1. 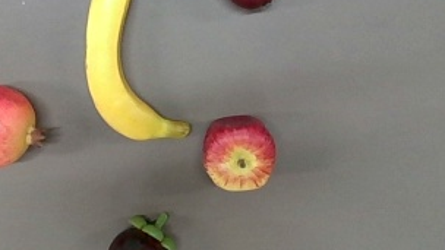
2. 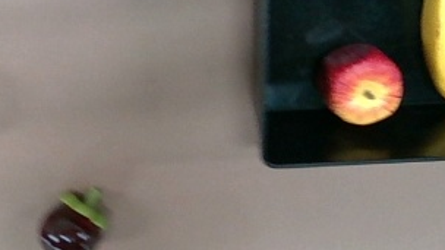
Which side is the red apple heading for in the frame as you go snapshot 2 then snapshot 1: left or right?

left

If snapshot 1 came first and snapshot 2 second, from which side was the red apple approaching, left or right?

left

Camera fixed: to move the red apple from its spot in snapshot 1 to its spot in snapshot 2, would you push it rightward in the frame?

yes

